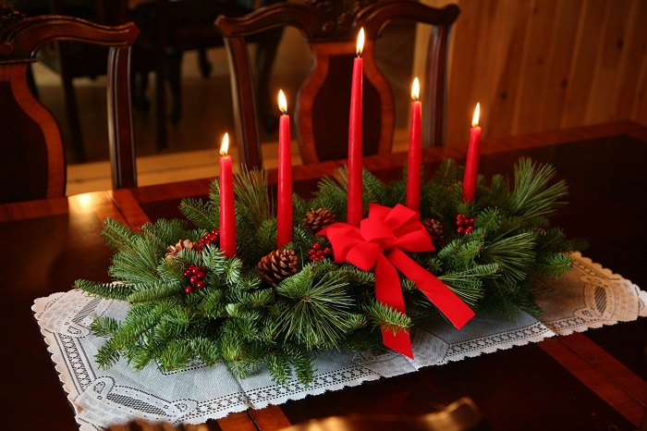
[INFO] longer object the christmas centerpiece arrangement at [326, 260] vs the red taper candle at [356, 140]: the christmas centerpiece arrangement
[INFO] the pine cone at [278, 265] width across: 0.05 m
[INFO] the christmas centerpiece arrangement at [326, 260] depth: 1.63 m
